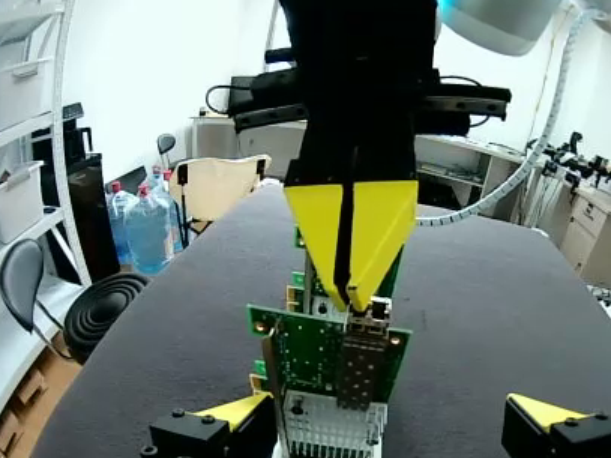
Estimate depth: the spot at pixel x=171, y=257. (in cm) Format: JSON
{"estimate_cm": 180.4}

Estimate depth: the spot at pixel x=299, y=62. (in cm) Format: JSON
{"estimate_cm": 14.2}

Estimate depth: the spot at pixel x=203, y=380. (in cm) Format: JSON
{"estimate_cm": 25.1}

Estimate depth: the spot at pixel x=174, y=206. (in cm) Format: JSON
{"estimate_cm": 175.5}

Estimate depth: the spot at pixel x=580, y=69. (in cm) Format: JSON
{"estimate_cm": 183.5}

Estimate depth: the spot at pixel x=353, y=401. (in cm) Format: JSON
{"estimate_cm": 11.6}

